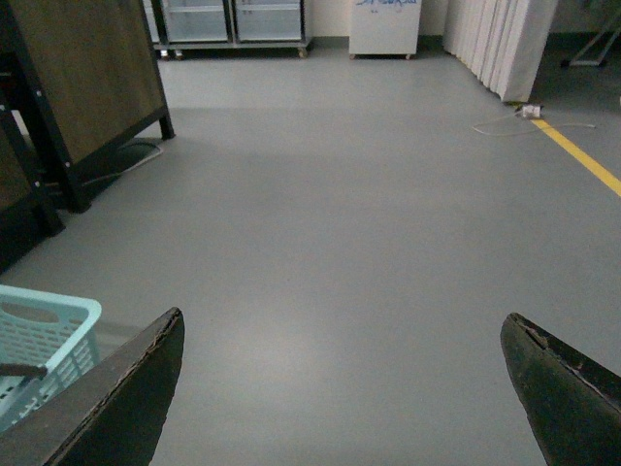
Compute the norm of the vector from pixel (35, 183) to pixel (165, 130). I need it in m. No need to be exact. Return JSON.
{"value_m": 0.77}
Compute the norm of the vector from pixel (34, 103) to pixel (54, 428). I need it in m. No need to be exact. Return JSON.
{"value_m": 1.20}
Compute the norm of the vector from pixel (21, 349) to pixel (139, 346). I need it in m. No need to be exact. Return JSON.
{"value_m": 0.72}
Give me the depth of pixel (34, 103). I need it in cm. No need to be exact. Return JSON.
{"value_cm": 98}
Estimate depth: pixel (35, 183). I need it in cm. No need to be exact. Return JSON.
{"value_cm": 100}
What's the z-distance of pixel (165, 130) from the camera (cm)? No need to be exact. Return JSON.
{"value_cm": 170}
